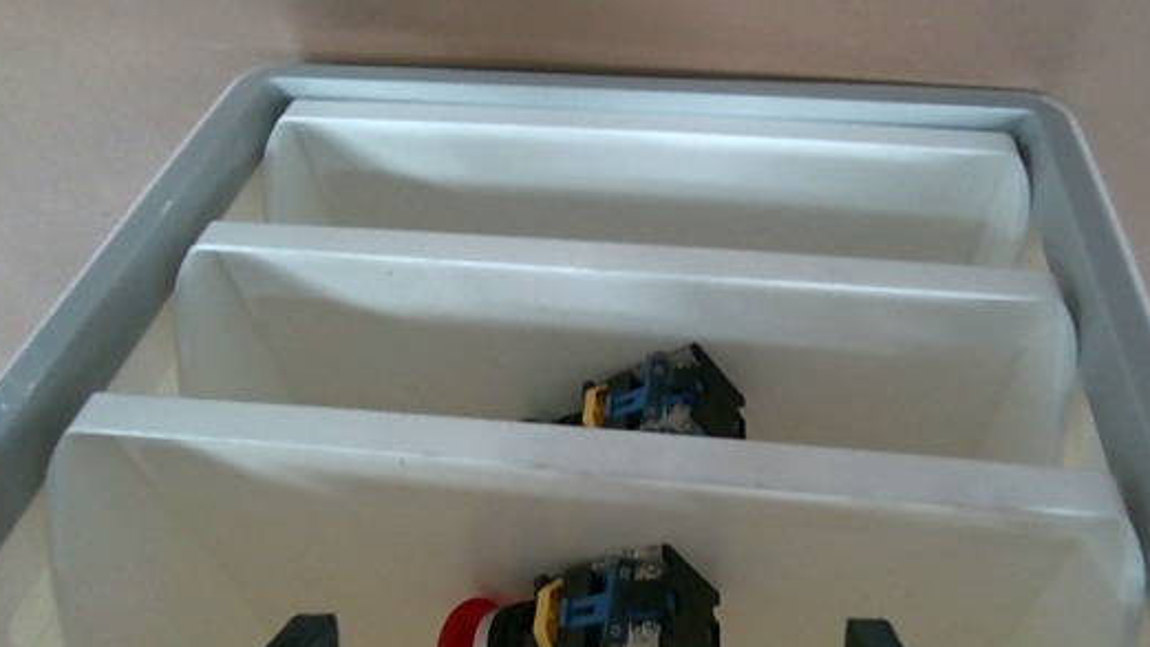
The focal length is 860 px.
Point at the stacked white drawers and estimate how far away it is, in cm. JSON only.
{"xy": [594, 467], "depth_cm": 20.1}
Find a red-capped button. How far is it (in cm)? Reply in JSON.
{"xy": [572, 626], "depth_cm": 23.2}
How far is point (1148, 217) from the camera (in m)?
0.311
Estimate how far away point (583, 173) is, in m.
0.302
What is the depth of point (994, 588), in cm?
21.1
